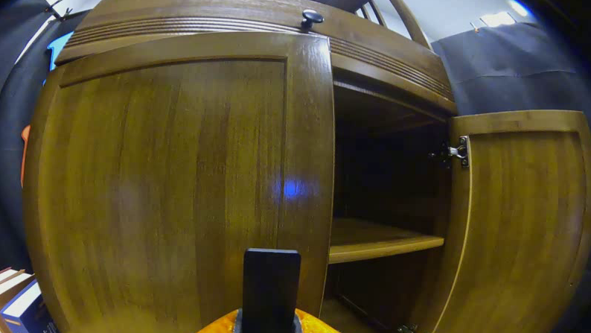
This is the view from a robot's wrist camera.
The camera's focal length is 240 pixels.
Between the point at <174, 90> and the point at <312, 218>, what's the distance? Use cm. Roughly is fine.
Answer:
14 cm
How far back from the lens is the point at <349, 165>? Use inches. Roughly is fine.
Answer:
24 in
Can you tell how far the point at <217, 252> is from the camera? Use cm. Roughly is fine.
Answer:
14 cm
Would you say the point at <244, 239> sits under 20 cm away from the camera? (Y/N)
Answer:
Y
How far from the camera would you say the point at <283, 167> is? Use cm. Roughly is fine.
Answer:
15 cm
